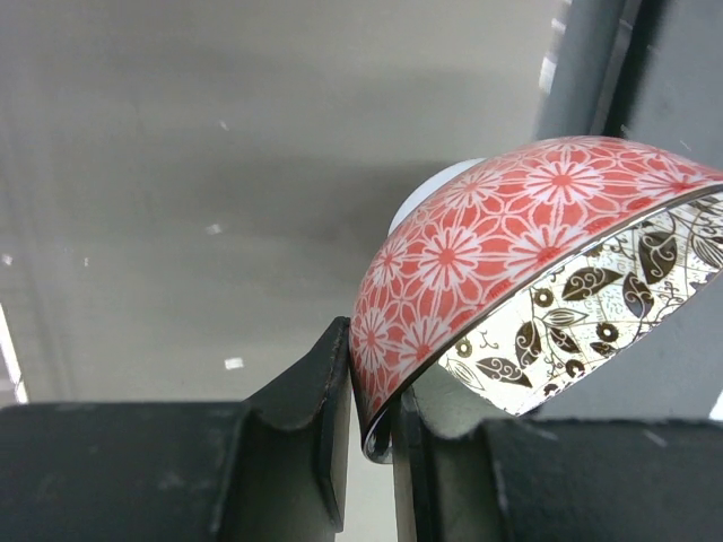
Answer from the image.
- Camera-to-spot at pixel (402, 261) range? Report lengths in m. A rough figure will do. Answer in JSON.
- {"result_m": 0.09}
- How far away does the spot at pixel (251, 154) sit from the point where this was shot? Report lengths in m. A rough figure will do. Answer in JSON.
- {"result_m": 0.16}
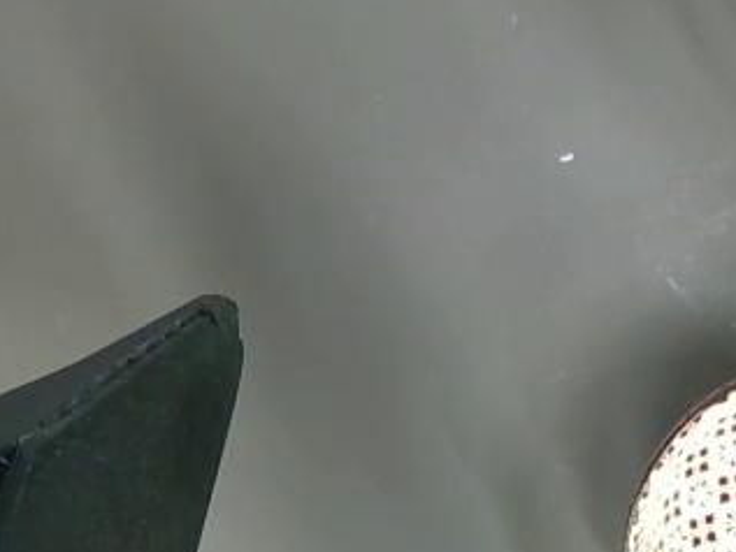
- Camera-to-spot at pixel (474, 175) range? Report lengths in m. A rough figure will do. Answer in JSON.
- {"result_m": 0.30}
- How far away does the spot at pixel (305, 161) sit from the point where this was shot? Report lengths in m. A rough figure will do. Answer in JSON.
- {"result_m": 0.31}
